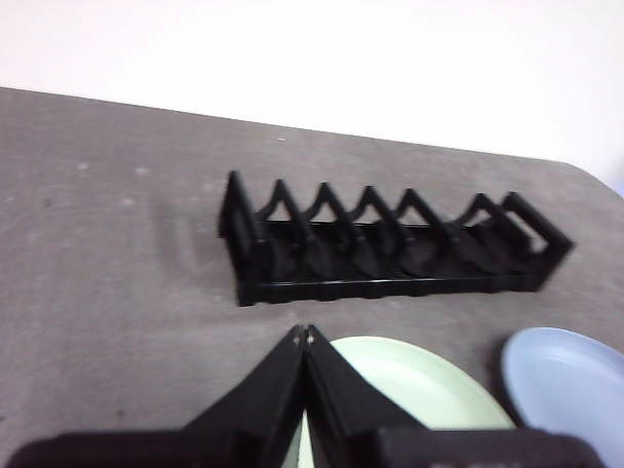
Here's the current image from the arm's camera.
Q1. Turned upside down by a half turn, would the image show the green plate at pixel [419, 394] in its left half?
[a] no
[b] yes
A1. b

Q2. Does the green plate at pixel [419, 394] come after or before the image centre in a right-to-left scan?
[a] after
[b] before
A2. b

